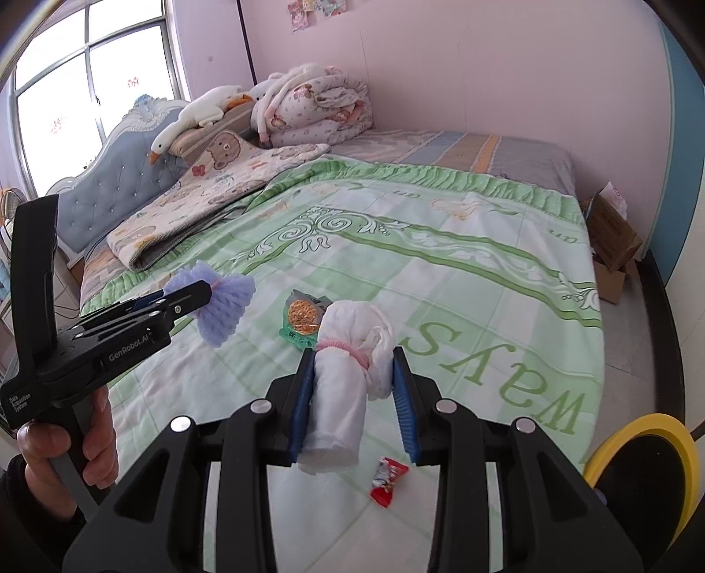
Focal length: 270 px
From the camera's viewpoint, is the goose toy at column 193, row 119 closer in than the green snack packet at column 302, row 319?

No

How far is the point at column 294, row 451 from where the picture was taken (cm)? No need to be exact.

7 cm

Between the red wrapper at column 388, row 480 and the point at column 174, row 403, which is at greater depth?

The point at column 174, row 403

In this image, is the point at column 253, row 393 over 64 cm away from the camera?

No

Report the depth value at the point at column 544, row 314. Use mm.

278 mm

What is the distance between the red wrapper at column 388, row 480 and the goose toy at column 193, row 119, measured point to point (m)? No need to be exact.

1.88 m

